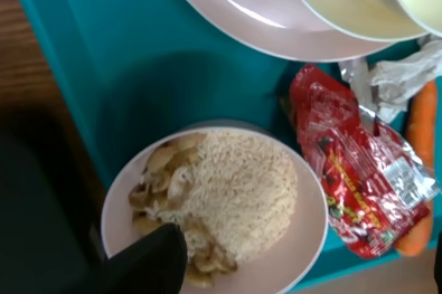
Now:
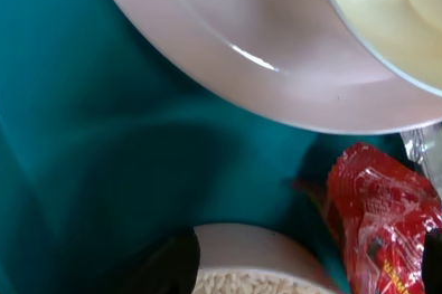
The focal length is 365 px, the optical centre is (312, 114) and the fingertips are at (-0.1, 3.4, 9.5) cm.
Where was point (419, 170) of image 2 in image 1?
[350, 87]
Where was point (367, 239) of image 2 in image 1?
[318, 134]
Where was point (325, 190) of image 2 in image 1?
[289, 98]
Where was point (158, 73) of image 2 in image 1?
[186, 17]
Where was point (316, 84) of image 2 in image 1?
[285, 29]
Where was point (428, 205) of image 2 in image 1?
[356, 112]
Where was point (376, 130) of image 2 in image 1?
[322, 59]
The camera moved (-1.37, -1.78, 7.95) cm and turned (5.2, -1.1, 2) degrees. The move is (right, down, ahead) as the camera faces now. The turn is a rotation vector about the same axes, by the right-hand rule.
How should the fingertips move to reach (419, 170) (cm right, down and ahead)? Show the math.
In image 1: (350, 87)
Lens distortion: small
Corrected for the turn = (350, 87) rotated by (-5.2, 1.1, -2) degrees = (357, 119)
Parallax in x = 357 - 419 = -62 px
Pixels from centre = 357 - 312 = 45 px
Depth = (focal length * move right - pixels from centre * move ahead) / parallax = (365 * (-1.37) - 45 * 7.95) / (-62) = (-500.05 - 357.75) / (-62) = -857.8 / (-62) = 13.8 cm
Right of the camera = (x - centre x) * depth / focal length = (419 - 312) * 13.8 / 365 = 4.0 cm
Down from the camera = (y - centre y) * depth / focal length = (170 - 114) * 13.8 / 365 = 2.1 cm
Offset = (right, down, depth) - fingertips = (4.0, 2.1, 13.8) - (-0.1, 3.4, 9.5) = (4.1, -1.3, 4.3) cm
Between the fingers? no
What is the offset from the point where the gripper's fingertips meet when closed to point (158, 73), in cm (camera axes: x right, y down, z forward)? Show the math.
In image 1: (186, 17)
Lens distortion: small
Corrected for the turn = (186, 17) rotated by (-5.2, 1.1, -2) degrees = (193, 56)
Parallax in x = 193 - 158 = 35 px
Pixels from centre = 193 - 312 = -119 px
Depth = (focal length * move right - pixels from centre * move ahead) / parallax = (365 * (-1.37) - (-119) * 7.95) / 35 = (-500.05 - (-946.05)) / 35 = 446 / 35 = 12.7 cm
Right of the camera = (x - centre x) * depth / focal length = (158 - 312) * 12.7 / 365 = -5.4 cm
Down from the camera = (y - centre y) * depth / focal length = (73 - 114) * 12.7 / 365 = -1.4 cm
Offset = (right, down, depth) - fingertips = (-5.4, -1.4, 12.7) - (-0.1, 3.4, 9.5) = (-5.3, -4.8, 3.2) cm
Between the fingers? no
